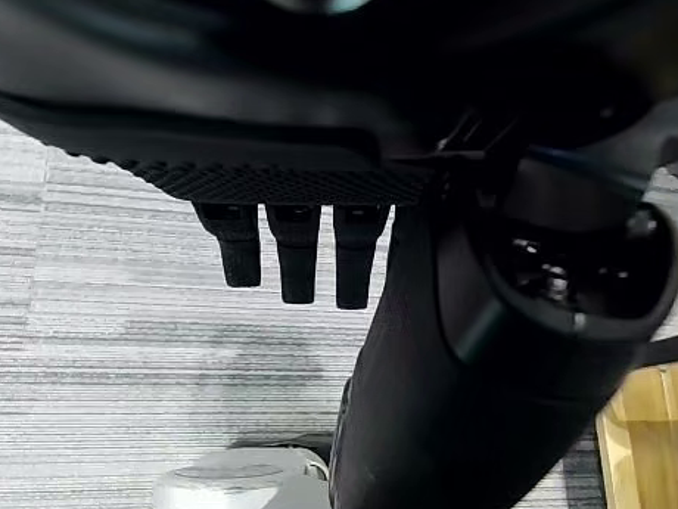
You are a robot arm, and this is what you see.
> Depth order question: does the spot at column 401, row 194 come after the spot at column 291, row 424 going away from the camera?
No.
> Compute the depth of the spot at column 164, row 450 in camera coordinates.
About 480 millimeters.
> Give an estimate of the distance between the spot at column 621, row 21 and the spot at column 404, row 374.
Looks like 47 millimeters.
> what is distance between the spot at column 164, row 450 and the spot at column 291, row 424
Straight line: 142 millimeters.
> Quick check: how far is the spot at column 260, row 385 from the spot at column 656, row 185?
It's about 640 millimeters.
